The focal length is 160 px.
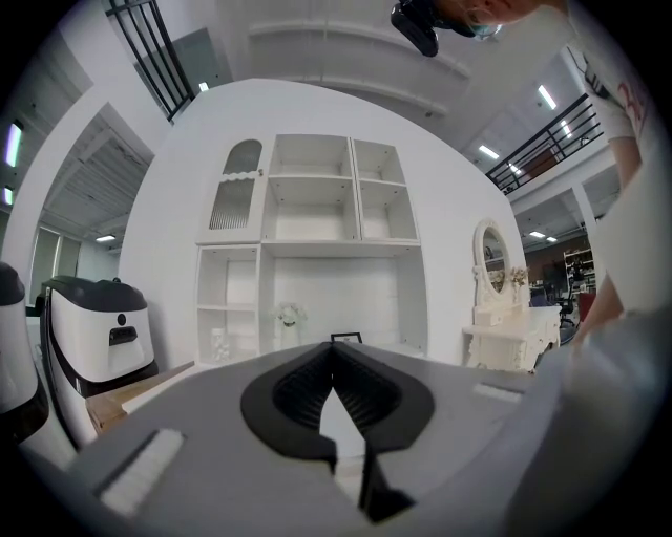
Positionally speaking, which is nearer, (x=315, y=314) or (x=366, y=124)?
(x=315, y=314)

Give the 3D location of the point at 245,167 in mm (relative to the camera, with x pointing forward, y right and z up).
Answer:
(623, -417, 470)

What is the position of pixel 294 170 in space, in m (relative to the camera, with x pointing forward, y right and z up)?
(0.924, -0.252, 0.623)

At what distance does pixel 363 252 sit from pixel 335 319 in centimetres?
37.8

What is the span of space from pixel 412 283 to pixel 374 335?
1.130ft

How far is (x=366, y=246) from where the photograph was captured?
0.69 meters

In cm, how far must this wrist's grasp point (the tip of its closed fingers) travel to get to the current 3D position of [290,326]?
55.0

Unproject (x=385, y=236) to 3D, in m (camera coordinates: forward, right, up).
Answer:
(0.922, 0.316, 0.179)

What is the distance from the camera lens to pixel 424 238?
38.20 inches

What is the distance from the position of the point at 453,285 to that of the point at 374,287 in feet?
1.99

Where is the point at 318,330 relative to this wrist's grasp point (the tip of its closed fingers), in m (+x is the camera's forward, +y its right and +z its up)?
(0.675, -0.085, -0.283)

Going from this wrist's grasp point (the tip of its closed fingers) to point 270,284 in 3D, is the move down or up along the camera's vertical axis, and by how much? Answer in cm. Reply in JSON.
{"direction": "down", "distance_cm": 3.5}

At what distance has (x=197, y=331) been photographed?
49.2 cm

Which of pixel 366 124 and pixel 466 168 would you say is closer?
pixel 366 124

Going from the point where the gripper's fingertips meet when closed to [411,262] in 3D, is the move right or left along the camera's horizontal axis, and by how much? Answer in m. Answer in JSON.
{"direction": "right", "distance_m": 0.378}

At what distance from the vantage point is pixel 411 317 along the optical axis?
0.73m

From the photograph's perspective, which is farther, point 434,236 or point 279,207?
point 434,236

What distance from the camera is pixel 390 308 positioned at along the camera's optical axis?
85.4cm

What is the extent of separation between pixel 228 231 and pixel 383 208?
85.7cm

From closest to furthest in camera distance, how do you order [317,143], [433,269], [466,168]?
[317,143] → [433,269] → [466,168]

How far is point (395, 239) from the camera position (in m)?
0.66

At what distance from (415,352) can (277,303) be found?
27.90 inches

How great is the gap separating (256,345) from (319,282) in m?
0.43

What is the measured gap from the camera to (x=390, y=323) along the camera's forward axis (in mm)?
837

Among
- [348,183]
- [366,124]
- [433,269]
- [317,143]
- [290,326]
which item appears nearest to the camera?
[290,326]

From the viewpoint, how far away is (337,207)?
0.91 metres

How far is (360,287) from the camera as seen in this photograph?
2.808ft
